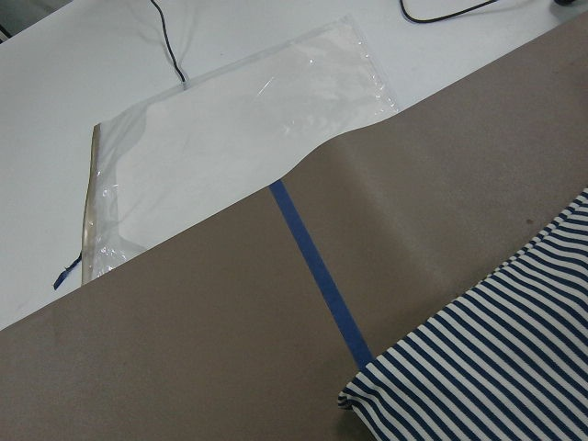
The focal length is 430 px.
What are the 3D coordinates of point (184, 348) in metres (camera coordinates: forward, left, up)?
(0.272, 0.070, -0.080)

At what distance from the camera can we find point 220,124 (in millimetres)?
508

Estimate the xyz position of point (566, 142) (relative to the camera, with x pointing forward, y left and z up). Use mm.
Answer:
(260, -166, 49)

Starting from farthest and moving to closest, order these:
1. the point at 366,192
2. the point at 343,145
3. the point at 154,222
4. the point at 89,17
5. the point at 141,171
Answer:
the point at 89,17 → the point at 141,171 → the point at 154,222 → the point at 343,145 → the point at 366,192

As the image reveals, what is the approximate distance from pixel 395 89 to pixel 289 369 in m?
0.331

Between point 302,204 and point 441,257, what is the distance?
0.322ft

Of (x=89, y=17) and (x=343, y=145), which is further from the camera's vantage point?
(x=89, y=17)

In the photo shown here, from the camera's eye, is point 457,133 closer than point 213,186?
Yes

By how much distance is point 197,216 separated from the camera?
451 millimetres

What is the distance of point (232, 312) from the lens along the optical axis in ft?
0.898

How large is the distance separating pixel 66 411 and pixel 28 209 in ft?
1.174

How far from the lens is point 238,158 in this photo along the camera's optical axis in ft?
1.557

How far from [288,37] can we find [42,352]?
0.449 m

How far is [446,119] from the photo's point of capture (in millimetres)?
293

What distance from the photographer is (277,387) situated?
0.244 meters

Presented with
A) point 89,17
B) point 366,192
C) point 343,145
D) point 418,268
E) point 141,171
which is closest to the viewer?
point 418,268

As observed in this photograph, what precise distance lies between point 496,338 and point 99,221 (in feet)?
1.412

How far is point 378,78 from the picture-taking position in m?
0.473

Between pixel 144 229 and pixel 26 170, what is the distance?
0.822 ft

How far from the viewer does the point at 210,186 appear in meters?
0.466

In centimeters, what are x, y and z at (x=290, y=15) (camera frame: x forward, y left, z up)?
(57.2, 0.5, 27.8)

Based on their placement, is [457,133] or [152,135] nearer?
[457,133]

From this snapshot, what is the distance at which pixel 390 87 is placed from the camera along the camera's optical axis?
1.516 feet
